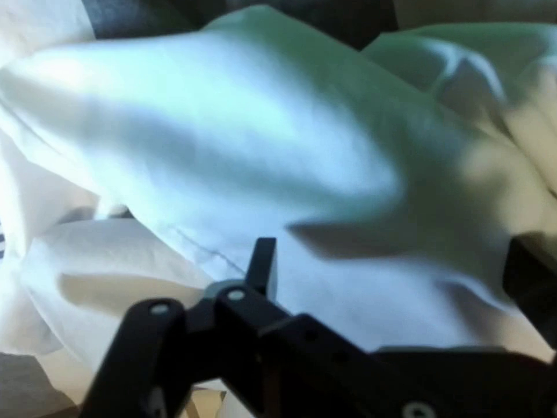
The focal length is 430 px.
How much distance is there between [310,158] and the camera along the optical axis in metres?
0.158

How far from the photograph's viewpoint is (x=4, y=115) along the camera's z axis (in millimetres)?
200

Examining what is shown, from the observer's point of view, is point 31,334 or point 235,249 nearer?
point 235,249

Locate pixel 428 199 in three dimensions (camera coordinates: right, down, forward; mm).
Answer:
(55, -3, 152)

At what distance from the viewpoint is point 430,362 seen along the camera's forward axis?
0.297 feet

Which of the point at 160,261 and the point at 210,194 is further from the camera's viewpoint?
the point at 160,261

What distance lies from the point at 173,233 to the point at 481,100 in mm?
135

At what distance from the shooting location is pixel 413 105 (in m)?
0.151

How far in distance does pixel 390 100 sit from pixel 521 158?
0.053 m

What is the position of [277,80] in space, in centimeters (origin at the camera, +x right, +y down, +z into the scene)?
(0.0, -4.7, 15.5)

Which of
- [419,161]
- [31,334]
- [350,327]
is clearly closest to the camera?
[419,161]

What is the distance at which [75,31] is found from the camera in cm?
21.1

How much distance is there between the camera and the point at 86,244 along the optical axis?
21.6 centimetres

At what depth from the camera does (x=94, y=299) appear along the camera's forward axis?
21.8cm

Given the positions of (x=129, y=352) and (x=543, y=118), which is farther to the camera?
(x=543, y=118)

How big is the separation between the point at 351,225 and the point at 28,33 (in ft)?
0.597

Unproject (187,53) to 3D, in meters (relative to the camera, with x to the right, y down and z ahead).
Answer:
(-0.036, -0.061, 0.170)

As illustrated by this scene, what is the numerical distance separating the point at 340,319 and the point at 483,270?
0.059 metres

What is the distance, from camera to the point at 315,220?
0.528 feet

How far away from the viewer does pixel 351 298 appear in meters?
0.168

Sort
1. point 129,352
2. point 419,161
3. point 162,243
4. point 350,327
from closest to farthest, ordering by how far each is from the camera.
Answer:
1. point 129,352
2. point 419,161
3. point 350,327
4. point 162,243

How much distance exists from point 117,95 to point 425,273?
14.5 cm

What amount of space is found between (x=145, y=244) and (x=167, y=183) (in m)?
0.048
